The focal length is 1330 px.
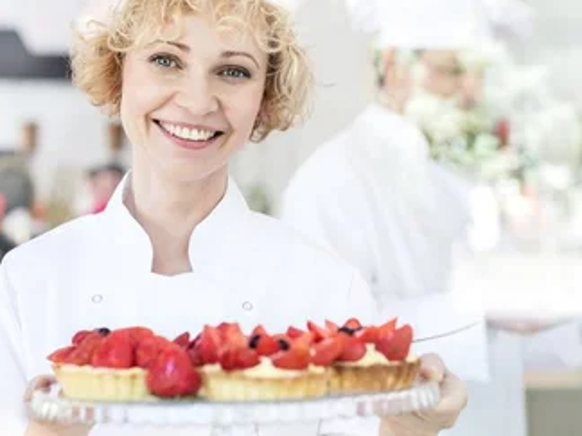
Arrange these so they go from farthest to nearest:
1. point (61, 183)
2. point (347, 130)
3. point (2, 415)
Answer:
point (61, 183) > point (347, 130) > point (2, 415)

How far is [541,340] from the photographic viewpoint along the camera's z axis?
279 centimetres

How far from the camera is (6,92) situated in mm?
8658

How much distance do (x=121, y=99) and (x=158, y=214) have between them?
0.50ft

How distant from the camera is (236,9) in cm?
150

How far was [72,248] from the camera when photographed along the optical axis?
1583mm

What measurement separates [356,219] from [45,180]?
6.53 metres

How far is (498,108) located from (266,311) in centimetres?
134

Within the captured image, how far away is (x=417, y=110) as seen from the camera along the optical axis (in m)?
2.64

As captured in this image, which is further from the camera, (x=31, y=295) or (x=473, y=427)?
(x=473, y=427)

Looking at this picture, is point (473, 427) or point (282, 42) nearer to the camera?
point (282, 42)

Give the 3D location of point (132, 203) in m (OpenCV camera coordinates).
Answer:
(-0.19, -0.02, 1.62)

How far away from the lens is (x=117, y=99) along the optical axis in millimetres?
1645

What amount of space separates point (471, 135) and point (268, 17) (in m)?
1.28

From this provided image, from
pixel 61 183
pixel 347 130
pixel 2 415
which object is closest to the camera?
pixel 2 415

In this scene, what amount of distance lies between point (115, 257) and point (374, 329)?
0.38 metres

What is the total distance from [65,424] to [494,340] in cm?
157

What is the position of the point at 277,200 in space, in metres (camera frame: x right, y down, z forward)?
(-0.03, -0.03, 2.49)

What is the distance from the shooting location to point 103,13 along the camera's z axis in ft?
5.42

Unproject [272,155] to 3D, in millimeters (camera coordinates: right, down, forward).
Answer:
(-37, -123, 2584)

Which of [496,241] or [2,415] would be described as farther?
[496,241]

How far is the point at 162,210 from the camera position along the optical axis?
159cm

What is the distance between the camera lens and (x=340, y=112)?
7.88 ft
